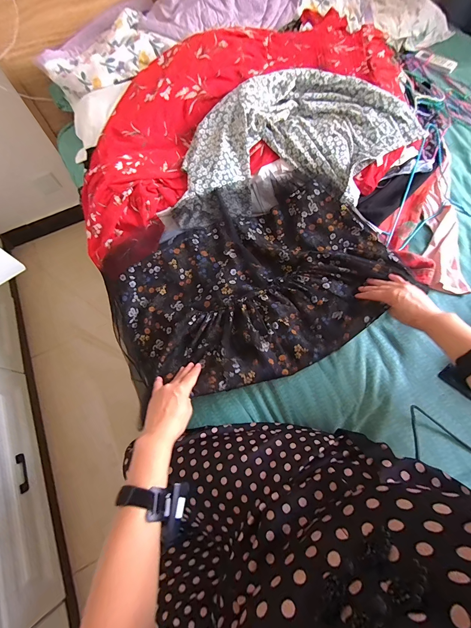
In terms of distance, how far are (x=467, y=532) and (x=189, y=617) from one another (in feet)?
1.50

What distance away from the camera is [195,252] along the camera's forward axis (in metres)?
0.65

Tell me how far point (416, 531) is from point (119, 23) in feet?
3.94

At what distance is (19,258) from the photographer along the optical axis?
4.569 feet

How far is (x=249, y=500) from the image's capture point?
1.434 ft

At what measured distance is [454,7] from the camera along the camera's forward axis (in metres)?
1.36

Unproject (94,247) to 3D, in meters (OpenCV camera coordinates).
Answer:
(-0.358, -0.170, 0.695)

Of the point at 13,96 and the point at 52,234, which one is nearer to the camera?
the point at 13,96

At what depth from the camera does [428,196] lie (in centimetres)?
69.9

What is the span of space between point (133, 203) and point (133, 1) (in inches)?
26.42

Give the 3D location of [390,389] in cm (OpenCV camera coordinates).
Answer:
(30.4, 14.7, 53.7)

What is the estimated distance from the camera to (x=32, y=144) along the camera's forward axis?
1157mm

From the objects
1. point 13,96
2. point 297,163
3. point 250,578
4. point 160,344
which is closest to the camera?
point 250,578

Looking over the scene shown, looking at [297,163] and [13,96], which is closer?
[297,163]

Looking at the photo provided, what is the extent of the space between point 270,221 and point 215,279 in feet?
0.67

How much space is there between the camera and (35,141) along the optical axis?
1.15 meters

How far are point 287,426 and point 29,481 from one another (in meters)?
0.86

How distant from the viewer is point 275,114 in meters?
0.69

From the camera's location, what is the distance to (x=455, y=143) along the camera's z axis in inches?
30.65

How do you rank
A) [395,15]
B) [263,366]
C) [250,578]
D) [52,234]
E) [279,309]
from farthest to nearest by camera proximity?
[52,234]
[395,15]
[279,309]
[263,366]
[250,578]

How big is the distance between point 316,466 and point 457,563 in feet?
0.87

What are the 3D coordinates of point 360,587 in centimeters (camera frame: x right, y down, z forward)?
(9.0, 19.6, 19.6)

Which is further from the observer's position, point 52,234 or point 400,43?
point 52,234
